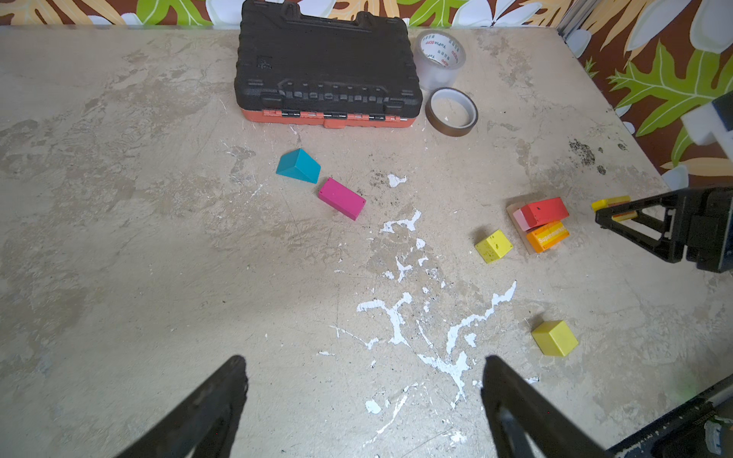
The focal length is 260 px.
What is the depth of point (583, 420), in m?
0.312
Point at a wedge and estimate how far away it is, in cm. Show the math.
Pixel: (298, 165)
Edges: (280, 159), (320, 169)
Size in pixels = √((320 - 280)² + (169 - 159)²) = 41 px
Physical size ≈ 5.6 cm
Distance = focal length · physical size / size in pixels = 260 · 5.6 / 41 = 35.5 cm
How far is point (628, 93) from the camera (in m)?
0.587
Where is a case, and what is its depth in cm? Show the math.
Pixel: (325, 63)
Edges: (237, 59), (416, 74)
Size in pixels = √((416 - 237)² + (74 - 59)²) = 180 px
Physical size ≈ 25.7 cm
Distance = focal length · physical size / size in pixels = 260 · 25.7 / 180 = 37.1 cm
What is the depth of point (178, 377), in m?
0.258
